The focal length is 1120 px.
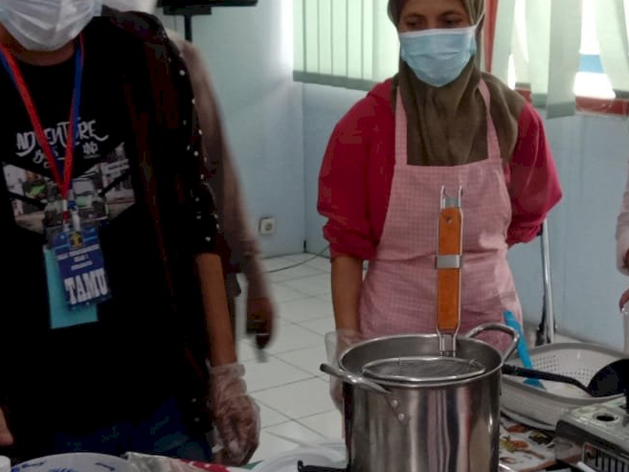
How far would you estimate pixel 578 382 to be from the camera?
1861 mm

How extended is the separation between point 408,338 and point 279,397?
305 centimetres

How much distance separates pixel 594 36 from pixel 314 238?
2.60 m

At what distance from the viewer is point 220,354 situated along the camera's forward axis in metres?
2.01

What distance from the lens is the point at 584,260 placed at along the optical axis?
4.54 metres

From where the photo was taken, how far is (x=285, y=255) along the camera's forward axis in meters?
6.58

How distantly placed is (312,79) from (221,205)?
3679mm

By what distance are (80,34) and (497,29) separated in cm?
295

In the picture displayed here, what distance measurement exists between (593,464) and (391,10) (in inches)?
46.1

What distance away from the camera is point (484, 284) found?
237 centimetres

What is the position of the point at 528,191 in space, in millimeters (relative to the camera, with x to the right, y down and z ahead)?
(486, -99, 2525)

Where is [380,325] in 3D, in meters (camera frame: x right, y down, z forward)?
(0.14, 0.19, 2.40)

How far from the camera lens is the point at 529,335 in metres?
3.41

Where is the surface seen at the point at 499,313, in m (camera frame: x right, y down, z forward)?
(0.39, 0.17, 2.37)

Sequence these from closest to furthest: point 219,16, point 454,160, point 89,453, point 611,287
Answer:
point 89,453
point 454,160
point 611,287
point 219,16

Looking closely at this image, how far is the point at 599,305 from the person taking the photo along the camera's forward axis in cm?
450

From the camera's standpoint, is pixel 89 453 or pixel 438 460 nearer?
pixel 438 460

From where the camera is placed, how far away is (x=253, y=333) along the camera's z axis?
90.3 inches

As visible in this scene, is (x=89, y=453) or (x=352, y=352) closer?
(x=352, y=352)

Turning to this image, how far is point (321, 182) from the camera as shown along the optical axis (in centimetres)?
248

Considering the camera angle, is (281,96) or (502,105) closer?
(502,105)

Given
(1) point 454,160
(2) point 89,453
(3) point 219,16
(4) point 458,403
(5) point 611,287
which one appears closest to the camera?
(4) point 458,403

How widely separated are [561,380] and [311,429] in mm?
2346
